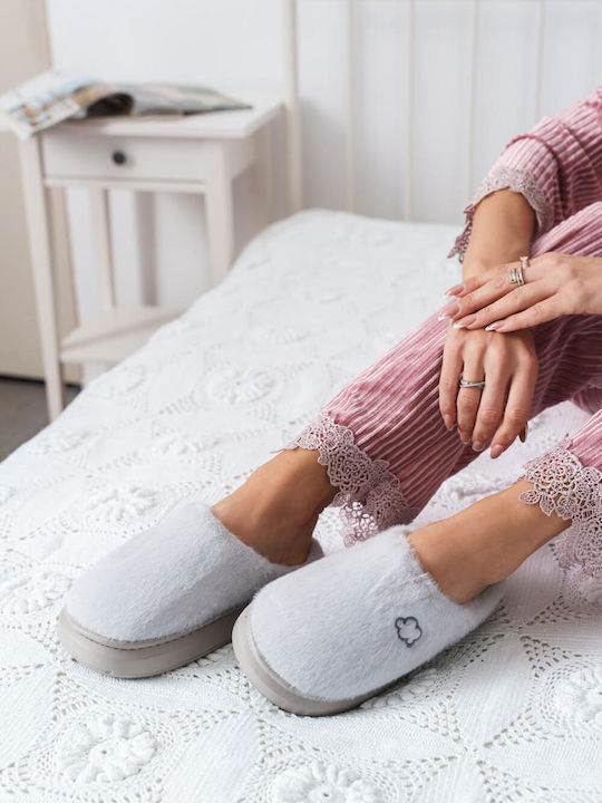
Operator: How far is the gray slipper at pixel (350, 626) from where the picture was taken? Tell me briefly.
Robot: 128 centimeters.
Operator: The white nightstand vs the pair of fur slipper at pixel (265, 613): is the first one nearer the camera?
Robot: no
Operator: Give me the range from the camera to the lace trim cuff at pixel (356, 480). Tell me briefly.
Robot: It's roughly 141 centimeters from the lens.
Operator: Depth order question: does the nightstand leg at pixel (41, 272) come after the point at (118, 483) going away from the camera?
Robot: yes
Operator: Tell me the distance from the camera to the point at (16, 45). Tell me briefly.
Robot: Close to 302 centimeters.
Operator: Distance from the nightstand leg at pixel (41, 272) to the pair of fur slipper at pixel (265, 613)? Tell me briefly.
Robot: The distance is about 156 centimeters.
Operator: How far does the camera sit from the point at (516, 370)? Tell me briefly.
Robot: Its depth is about 141 centimeters.
